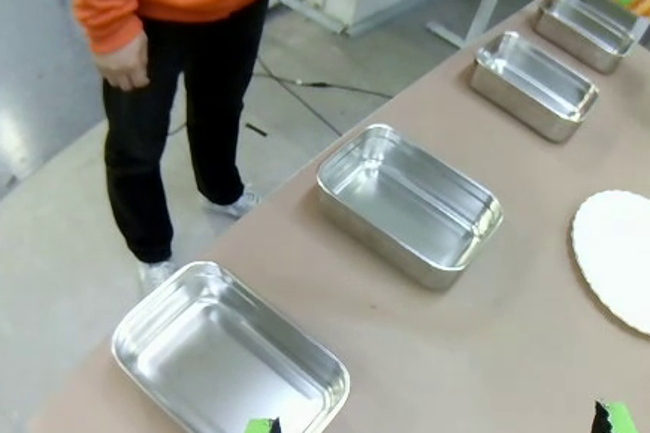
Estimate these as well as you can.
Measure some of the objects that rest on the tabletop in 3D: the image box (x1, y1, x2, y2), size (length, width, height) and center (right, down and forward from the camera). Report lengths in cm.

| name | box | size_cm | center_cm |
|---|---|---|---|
| rectangular metal tray | [317, 125, 502, 290] | [18.5, 13.4, 5.2] | [8.4, -0.9, 57.9] |

